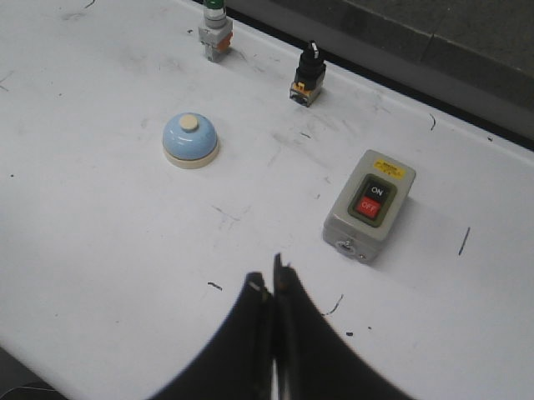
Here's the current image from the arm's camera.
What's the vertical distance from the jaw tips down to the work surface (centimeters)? 26.1
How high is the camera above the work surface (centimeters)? 37.6
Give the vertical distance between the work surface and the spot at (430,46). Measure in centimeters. 8.2
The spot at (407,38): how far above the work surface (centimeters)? 8.2
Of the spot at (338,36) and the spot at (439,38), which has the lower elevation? spot at (338,36)
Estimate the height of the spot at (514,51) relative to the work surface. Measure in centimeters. 9.7
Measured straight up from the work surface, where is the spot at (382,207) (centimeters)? 5.3
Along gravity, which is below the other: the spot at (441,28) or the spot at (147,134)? spot at (147,134)
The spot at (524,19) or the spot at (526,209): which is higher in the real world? spot at (524,19)
